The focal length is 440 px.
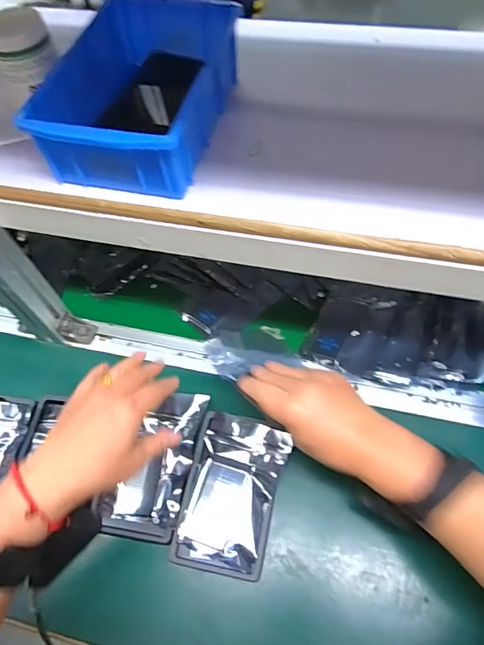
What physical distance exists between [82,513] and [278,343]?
0.272 metres

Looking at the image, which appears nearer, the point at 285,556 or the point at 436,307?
the point at 285,556

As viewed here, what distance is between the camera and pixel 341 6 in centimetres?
242.7

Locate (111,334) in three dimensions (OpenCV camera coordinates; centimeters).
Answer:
(-17.3, 1.7, 58.8)

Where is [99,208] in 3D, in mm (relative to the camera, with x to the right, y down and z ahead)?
(-122, -97, 386)

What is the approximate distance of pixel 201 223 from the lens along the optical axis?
14.77 inches

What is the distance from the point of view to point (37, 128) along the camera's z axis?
34.6 cm

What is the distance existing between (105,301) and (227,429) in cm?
25.5

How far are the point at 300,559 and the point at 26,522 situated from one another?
0.259 m

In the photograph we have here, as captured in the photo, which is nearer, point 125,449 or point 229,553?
point 125,449

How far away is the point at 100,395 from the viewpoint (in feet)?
1.207

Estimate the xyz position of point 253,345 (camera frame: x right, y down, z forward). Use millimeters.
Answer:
(13, 28, 509)

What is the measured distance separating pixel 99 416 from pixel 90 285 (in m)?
0.311

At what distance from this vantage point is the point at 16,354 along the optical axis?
56.8 centimetres

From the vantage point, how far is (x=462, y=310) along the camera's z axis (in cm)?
53.1

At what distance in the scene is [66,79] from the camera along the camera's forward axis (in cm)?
38.9

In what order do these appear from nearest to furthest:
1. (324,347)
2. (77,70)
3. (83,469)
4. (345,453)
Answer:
(83,469)
(345,453)
(77,70)
(324,347)

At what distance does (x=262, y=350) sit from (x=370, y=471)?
194 mm

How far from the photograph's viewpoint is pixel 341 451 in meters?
0.361

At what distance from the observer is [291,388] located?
383 millimetres

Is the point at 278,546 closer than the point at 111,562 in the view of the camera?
Yes

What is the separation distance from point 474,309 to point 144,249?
439 mm

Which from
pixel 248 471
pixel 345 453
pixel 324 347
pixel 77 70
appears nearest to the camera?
pixel 345 453
